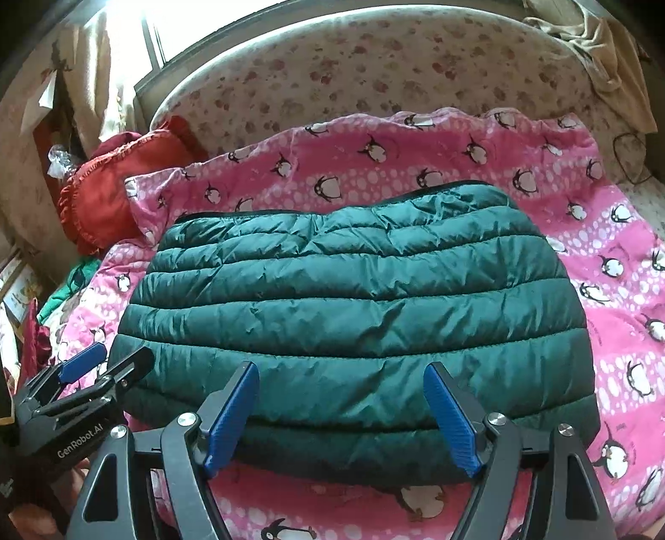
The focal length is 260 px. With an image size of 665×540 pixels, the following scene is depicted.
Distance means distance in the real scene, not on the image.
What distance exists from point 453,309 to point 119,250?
64.9 centimetres

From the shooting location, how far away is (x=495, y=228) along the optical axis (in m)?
0.185

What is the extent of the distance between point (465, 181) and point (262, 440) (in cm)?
29.7

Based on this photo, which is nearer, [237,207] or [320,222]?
[320,222]

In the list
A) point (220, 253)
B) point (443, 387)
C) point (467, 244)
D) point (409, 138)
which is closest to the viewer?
point (443, 387)

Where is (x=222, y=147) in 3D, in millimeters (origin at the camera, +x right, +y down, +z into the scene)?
(-272, -311, 562)

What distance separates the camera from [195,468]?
47 mm

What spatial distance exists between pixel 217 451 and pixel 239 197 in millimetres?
549

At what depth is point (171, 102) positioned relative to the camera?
54.8 centimetres

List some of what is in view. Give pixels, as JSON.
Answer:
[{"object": "beige cloth", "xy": [611, 60]}, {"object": "quilt", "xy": [611, 272]}]

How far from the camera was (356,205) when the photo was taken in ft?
1.553

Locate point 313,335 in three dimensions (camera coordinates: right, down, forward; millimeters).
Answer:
(-12, 39, 154)

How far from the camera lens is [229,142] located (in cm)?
54.9

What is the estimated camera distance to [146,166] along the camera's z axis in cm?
50.2

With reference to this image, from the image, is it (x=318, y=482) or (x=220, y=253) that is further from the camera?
(x=220, y=253)

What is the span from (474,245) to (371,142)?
1.117ft

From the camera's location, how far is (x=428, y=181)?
1.396ft

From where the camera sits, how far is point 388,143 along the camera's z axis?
0.431 m
